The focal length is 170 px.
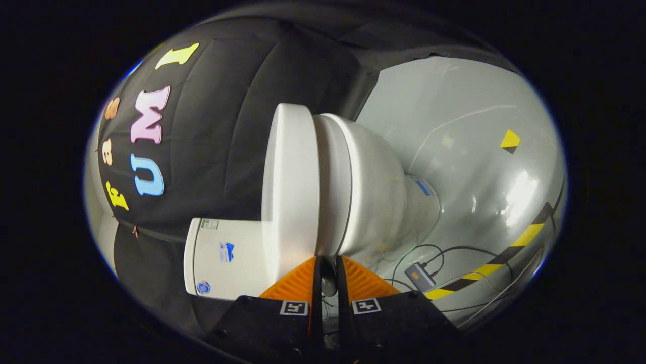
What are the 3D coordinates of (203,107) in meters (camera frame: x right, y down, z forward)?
(-0.576, -0.430, 0.510)

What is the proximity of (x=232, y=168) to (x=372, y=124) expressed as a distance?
759mm

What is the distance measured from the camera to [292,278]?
98 mm

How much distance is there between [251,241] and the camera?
1.542 feet

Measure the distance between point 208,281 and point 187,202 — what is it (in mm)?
727

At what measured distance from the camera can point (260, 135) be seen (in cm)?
73.2

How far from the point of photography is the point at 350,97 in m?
0.778

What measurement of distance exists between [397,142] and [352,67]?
575mm

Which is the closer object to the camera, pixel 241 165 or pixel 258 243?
pixel 258 243

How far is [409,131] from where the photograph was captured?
539 mm

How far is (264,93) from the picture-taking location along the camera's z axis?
1.975ft

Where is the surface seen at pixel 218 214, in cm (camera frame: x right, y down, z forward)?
(-72.7, 19.3, 91.8)

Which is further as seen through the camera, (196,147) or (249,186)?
(249,186)

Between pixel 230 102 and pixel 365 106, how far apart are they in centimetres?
67.9

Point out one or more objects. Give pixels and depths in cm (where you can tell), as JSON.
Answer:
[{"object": "toilet lid", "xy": [290, 187]}, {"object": "seat", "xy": [333, 182]}, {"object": "tank", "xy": [227, 260], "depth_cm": 39.1}, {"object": "bowl", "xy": [375, 192]}]

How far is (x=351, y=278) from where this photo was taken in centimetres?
9.7

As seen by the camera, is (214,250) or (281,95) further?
(281,95)

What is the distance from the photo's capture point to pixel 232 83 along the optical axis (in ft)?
1.639
